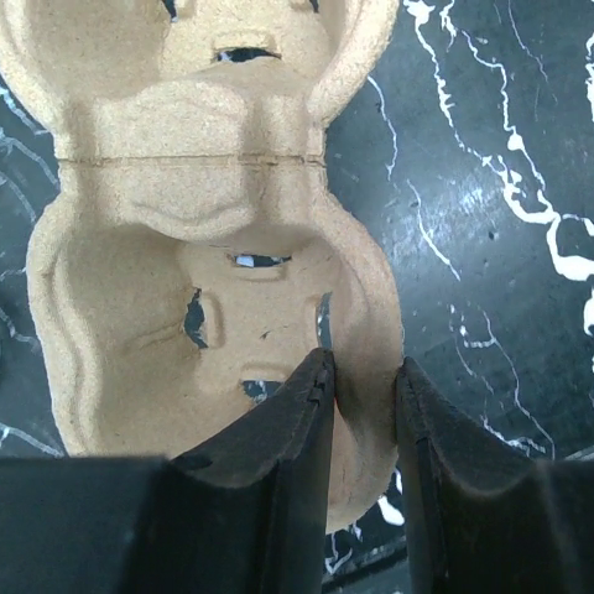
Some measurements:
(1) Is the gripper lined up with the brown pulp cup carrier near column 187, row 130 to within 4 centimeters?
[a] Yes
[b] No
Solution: b
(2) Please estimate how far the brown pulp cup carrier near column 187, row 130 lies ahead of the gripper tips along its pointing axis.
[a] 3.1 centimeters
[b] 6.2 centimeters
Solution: a
